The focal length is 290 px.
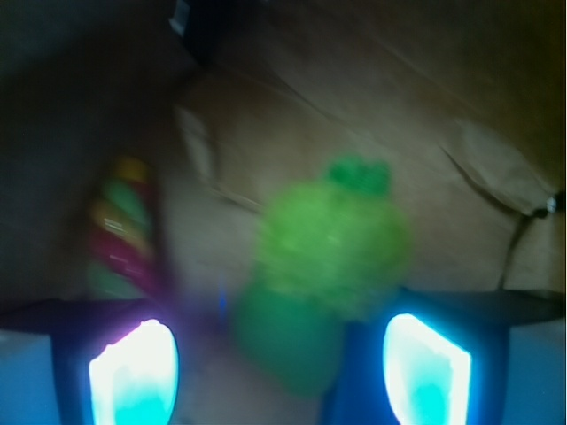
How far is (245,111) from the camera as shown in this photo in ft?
0.405

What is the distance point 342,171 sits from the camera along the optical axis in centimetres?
9.5

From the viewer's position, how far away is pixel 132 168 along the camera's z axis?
111 millimetres

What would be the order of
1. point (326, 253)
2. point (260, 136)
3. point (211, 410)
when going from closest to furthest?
1. point (326, 253)
2. point (211, 410)
3. point (260, 136)

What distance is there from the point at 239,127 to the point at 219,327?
8.1cm

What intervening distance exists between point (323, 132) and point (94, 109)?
9.3 cm

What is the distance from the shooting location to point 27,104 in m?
0.084

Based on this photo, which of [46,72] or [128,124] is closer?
[46,72]

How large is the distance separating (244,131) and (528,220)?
0.124 m

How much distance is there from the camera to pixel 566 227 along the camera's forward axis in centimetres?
10.3

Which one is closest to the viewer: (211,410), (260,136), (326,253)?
(326,253)

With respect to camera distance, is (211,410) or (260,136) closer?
(211,410)

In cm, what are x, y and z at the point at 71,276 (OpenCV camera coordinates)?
(-7.6, 2.3, 10.8)

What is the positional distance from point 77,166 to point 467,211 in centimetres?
16.1

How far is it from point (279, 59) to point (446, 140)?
80 mm

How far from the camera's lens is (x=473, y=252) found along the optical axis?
0.379 feet

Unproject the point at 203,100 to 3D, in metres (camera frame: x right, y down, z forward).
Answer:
(-0.027, -0.048, 0.120)

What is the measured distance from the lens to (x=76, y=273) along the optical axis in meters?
0.109

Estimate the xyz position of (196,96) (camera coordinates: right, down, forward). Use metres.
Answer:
(-0.030, -0.050, 0.120)

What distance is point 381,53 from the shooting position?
109 millimetres

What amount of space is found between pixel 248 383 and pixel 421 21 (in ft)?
0.466

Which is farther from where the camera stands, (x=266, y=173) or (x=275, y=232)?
(x=266, y=173)

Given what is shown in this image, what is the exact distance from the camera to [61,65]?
0.086m
